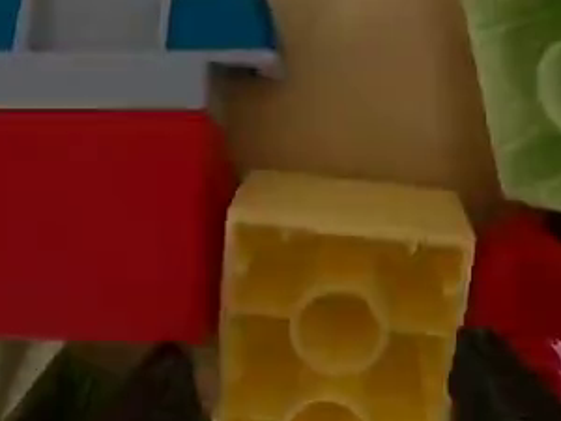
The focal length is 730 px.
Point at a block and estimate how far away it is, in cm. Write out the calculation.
Position in the image: (346, 274)
Opposite edges: (222, 347), (447, 370)
Size in the image = √((447 − 222)² + (370 − 347)²) = 226 px
Real size ≈ 2.8 cm
Depth = focal length × real size ÷ size in the image = 730 × 2.8 ÷ 226 = 9.0 cm
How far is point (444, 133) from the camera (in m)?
0.11
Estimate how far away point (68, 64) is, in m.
0.09
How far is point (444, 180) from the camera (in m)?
0.12
